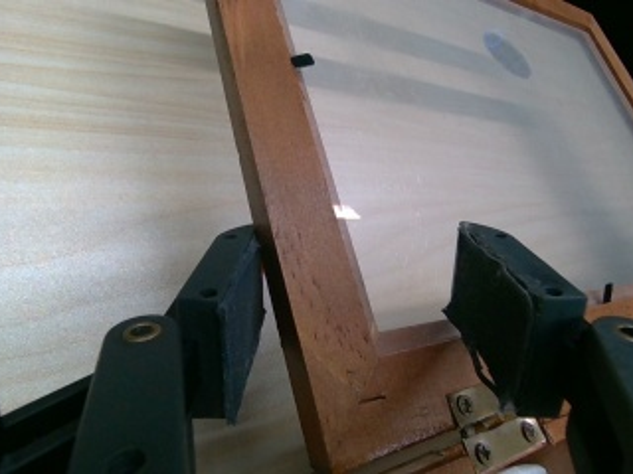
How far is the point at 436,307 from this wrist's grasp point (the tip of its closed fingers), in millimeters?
69

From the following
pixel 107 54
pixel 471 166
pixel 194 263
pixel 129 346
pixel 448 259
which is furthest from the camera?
pixel 471 166

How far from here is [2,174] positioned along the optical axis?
119 mm

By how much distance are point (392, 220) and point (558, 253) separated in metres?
0.111

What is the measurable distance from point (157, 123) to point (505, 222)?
0.173 m

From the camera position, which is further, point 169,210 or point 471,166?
point 471,166

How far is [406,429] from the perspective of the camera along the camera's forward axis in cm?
7.9

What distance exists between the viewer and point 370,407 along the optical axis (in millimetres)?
79

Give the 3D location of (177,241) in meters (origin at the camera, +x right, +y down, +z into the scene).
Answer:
(-0.043, 0.002, 0.133)

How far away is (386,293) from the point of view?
6.31 inches

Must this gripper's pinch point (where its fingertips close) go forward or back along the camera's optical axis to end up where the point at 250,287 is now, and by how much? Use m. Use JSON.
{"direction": "back", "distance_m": 0.027}

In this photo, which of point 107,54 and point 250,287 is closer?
point 250,287

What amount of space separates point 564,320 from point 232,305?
0.184 ft

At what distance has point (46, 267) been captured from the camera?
11.3 cm

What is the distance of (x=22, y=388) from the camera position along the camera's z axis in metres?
0.099

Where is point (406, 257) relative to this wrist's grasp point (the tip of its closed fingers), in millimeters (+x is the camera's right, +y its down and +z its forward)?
(25, 2, 63)

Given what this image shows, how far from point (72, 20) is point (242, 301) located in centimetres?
14.1

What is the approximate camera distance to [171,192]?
5.55 inches

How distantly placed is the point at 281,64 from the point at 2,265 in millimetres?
88

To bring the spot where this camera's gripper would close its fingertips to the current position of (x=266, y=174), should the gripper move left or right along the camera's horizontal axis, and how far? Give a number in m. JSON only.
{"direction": "left", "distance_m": 0.023}

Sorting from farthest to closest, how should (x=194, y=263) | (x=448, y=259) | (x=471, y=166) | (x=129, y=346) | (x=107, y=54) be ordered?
1. (x=471, y=166)
2. (x=448, y=259)
3. (x=107, y=54)
4. (x=194, y=263)
5. (x=129, y=346)

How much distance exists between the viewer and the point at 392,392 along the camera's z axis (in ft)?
0.269

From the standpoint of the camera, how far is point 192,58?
17.6 cm

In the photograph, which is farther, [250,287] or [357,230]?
[357,230]

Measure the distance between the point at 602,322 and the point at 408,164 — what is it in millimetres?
148

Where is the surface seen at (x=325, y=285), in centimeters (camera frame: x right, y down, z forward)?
(0.2, 1.0, 8.8)

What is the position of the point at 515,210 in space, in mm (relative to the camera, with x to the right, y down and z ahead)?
(108, -15, 231)
